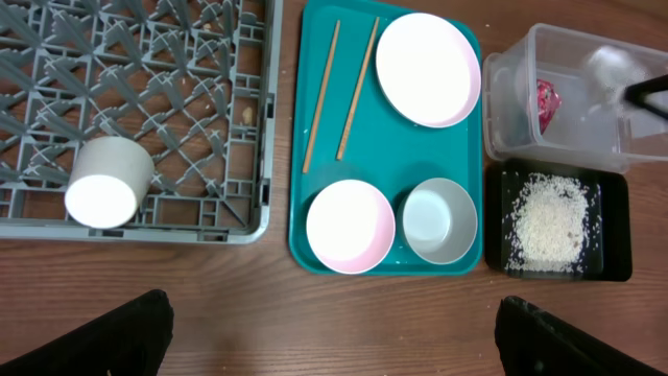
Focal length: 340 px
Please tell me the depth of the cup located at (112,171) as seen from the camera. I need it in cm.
Close to 31.5 cm.
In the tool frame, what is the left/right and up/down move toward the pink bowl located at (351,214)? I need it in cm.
Move 2.1 cm to the right and 16.3 cm down.
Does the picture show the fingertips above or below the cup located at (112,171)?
In the picture, the fingertips are below the cup located at (112,171).
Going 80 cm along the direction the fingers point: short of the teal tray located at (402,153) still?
No.
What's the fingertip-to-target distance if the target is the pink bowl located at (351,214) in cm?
36.9 cm.
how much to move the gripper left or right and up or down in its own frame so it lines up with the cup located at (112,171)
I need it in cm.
To line the gripper up with the cup located at (112,171) in its own frame, it should move 20.9 cm to the left and 5.2 cm down.
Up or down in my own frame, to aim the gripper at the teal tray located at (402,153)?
It's down in the gripper's frame.
